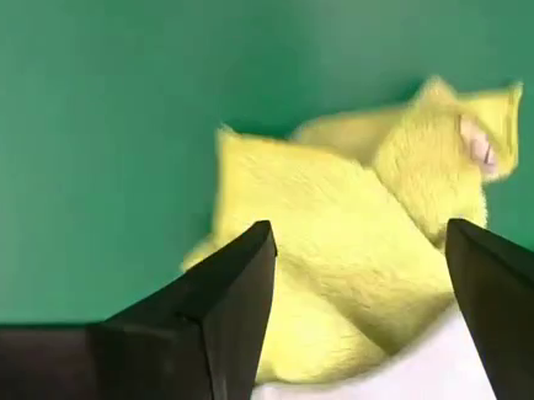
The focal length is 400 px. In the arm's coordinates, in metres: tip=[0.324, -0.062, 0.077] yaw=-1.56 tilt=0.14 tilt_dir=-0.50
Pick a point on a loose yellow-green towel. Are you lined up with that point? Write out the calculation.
Loose yellow-green towel: pixel (334, 240)
Where the gripper would land: (333, 184)
Error right in the image ≈ 0.001 m
Error up in the image ≈ -0.025 m
Image right, in the arm's axes = (cos(yaw), sin(yaw)) = (cos(-1.56), sin(-1.56)) = (0.011, -1.000)
Image up, in the arm's axes = (-sin(yaw), cos(yaw)) = (1.000, 0.011)
Move = error right × image right + error up × image up = 0.001 × (0.011, -1.000) + (-0.025) × (1.000, 0.011) = (-0.025, -0.001) m
New position = tip + move = (0.324, -0.062) + (-0.025, -0.001) = (0.299, -0.063) m
Distance to move = √((-0.025)² + (-0.001)²) = 0.025 m
Lined up (within 0.02 m)? 0.025 ≥ 0.02, so no
